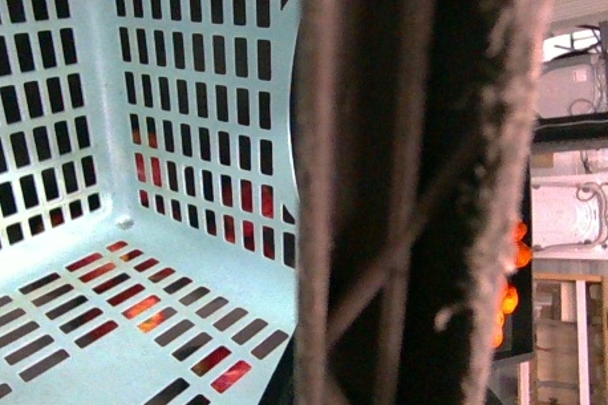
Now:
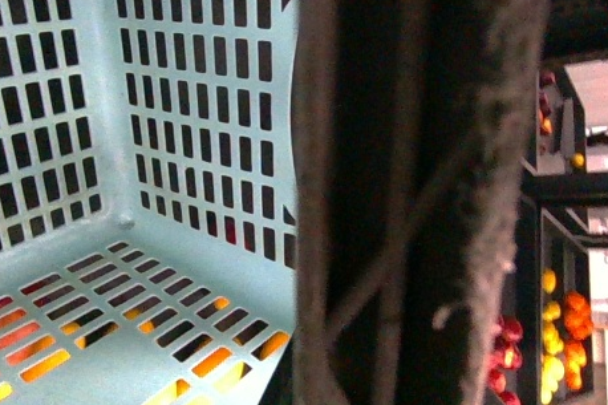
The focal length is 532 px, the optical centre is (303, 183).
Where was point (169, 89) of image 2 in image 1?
[168, 88]
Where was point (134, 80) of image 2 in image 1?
[133, 79]
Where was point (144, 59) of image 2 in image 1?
[142, 58]
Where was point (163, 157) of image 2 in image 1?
[162, 156]
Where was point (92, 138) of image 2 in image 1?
[91, 137]
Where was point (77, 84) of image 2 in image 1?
[76, 83]
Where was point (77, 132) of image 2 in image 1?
[76, 131]
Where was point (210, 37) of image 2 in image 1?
[209, 36]
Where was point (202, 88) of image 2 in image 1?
[201, 87]
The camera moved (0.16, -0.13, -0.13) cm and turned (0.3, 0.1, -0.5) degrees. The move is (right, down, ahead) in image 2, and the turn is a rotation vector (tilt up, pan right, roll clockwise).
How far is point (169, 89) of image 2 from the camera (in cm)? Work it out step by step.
Match in image 1: (168, 88)
Lens distortion: small
Without the rotation = (168, 88) rotated by (-0.3, -0.1, 0.5) degrees = (168, 90)
Disparity in x = 168 - 169 = -1 px, too small to triangulate
Depth by eye ~ 30.4 cm
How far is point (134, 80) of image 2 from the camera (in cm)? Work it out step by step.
Match in image 1: (133, 79)
Lens distortion: small
Without the rotation = (133, 79) rotated by (-0.3, -0.1, 0.5) degrees = (133, 80)
Disparity in x = 133 - 134 = -1 px, too small to triangulate
Depth by eye ~ 31.8 cm
